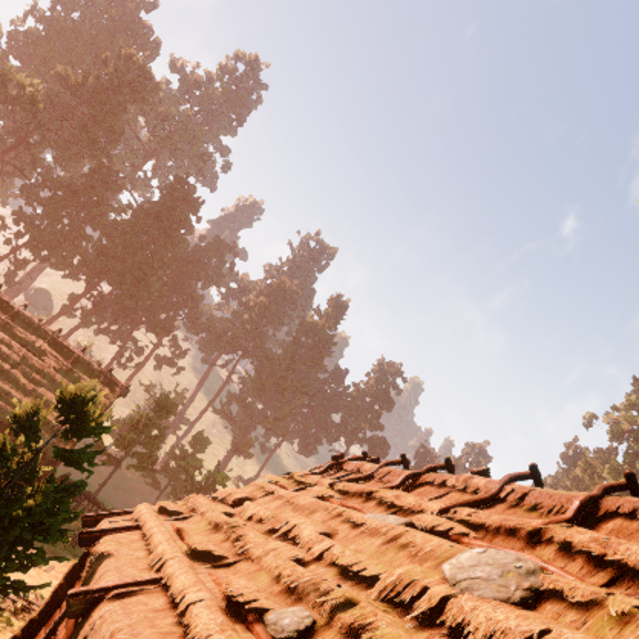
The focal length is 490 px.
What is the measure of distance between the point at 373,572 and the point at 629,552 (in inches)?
102

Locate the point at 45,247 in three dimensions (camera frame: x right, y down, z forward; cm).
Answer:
(-2783, -746, 5198)

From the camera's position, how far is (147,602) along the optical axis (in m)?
5.98

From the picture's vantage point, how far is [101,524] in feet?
37.1

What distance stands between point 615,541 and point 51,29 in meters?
85.2

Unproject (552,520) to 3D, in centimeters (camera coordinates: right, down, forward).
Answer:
(279, 238, 574)

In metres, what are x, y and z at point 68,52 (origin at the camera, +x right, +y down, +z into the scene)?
(-32.15, -34.49, 64.53)

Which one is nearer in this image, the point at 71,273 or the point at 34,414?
the point at 34,414

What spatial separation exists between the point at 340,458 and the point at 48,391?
1916 centimetres

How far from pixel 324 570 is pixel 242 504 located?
543 cm

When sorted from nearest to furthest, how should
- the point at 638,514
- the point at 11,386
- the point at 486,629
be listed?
the point at 486,629
the point at 638,514
the point at 11,386

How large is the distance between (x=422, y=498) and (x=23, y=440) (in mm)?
6684

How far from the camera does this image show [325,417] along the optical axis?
68343 millimetres

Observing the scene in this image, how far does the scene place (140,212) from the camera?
55.0 metres

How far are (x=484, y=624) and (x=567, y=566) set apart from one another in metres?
1.69

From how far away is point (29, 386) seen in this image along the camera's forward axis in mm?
26067

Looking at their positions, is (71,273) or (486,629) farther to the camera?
(71,273)

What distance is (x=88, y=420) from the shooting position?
30.6 feet

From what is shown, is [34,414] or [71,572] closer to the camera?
[34,414]

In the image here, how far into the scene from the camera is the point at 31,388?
1027 inches

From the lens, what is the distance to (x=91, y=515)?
11828mm

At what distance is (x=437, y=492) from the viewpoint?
882 centimetres

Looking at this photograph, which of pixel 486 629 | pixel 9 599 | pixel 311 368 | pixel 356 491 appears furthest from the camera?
pixel 311 368
